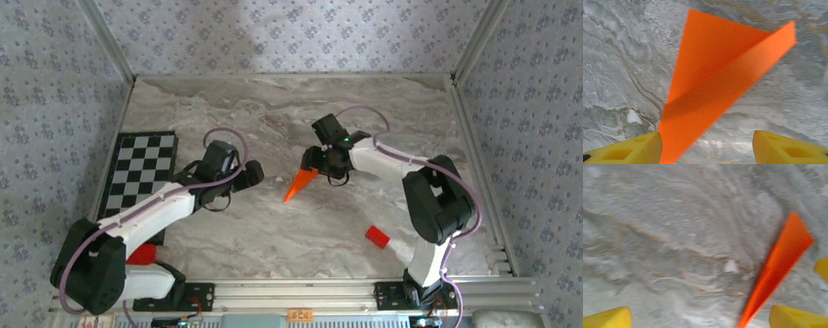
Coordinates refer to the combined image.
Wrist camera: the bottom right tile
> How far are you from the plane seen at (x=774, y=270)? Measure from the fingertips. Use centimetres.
18.5 cm
